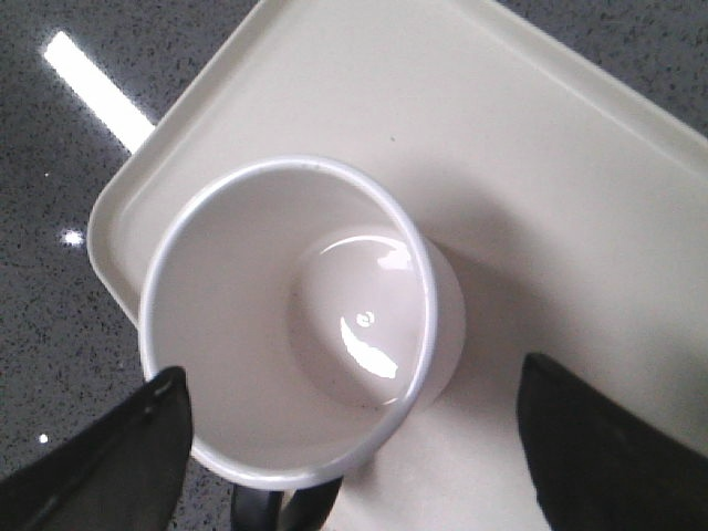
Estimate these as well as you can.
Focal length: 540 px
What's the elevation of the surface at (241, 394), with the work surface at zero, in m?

0.052 m.

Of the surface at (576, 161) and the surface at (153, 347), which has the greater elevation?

The surface at (153, 347).

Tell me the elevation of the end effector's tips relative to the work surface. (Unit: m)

0.117 m.

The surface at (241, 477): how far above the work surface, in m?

0.090 m.

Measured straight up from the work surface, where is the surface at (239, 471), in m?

0.090 m.

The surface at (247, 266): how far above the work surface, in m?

0.042 m.

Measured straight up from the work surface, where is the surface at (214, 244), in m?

0.069 m.

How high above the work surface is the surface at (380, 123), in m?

0.000 m.

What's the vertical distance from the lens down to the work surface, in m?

0.231 m.

